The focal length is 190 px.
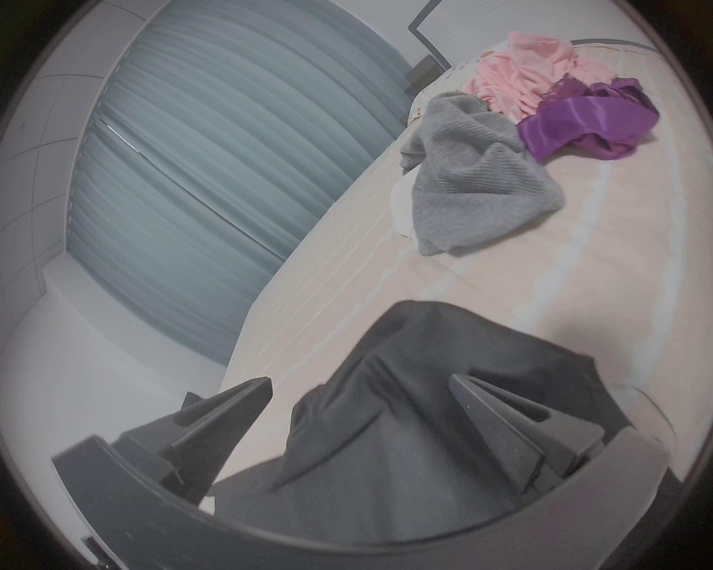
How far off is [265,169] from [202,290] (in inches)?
47.05

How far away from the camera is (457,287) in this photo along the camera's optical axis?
0.491 ft

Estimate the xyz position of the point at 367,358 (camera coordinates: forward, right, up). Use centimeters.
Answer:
(15.2, 0.9, -6.0)

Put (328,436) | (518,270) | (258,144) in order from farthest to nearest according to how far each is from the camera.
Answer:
(258,144) → (328,436) → (518,270)

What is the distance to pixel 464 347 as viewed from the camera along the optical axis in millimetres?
108

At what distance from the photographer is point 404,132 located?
0.830 metres

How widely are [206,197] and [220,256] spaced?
0.461 meters

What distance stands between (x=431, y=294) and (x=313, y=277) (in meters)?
0.345

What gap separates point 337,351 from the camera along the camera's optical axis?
22.3 centimetres

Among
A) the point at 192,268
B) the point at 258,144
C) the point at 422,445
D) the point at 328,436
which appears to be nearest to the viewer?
the point at 422,445

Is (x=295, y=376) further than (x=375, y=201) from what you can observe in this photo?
No

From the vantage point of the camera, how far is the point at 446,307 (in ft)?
0.429

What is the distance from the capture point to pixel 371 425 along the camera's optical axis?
117 mm

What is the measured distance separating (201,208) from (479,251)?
1655 mm

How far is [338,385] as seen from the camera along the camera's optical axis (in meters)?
0.158

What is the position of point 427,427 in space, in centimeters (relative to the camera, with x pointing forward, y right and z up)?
(9.5, 4.3, -8.5)

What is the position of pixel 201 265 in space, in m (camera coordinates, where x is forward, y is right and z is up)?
(1.326, -1.292, 0.164)

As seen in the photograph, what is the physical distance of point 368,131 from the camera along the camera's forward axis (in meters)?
1.066

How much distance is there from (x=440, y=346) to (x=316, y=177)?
4.381ft

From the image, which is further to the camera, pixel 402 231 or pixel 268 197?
pixel 268 197

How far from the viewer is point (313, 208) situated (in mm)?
1271

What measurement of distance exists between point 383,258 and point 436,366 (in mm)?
178

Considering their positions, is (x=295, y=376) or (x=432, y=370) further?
(x=295, y=376)
